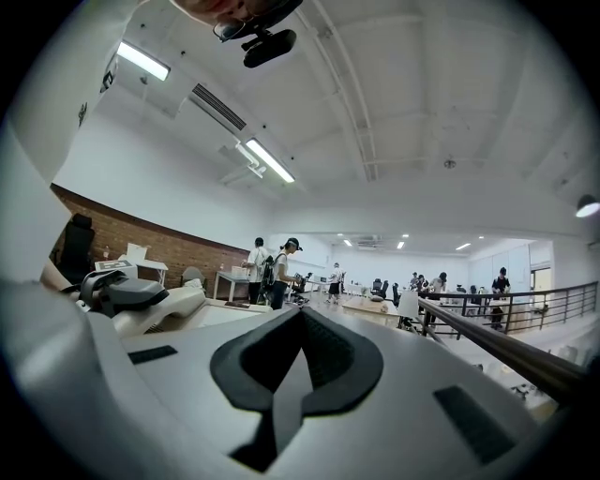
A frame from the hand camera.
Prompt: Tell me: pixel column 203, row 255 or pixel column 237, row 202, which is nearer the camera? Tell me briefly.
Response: The closer one is pixel column 203, row 255.

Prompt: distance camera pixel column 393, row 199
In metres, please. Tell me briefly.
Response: 2.71 m from the camera.

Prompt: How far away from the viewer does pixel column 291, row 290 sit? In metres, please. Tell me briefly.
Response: About 5.07 m from the camera.

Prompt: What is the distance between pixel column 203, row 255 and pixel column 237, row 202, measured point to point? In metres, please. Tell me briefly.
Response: It comes to 1.55 m.

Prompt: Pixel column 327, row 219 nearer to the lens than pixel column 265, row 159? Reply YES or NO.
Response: NO

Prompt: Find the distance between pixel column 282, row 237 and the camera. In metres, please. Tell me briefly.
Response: Roughly 4.86 m from the viewpoint.

